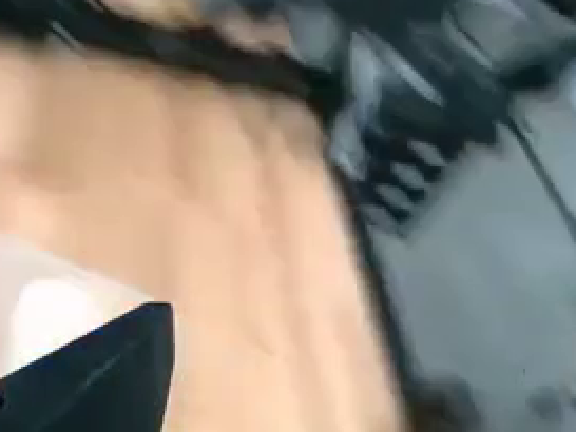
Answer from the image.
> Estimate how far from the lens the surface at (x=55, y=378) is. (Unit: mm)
It's roughly 79 mm from the lens.
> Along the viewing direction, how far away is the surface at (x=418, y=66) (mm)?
That's 395 mm.
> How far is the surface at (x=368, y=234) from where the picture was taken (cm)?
The camera is 73.7 cm from the surface at (x=368, y=234).
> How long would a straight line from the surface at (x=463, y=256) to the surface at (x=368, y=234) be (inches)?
Approximately 57.2 in.
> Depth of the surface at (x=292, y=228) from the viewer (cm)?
I'd say 69.1 cm.
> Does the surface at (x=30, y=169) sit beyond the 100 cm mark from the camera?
No
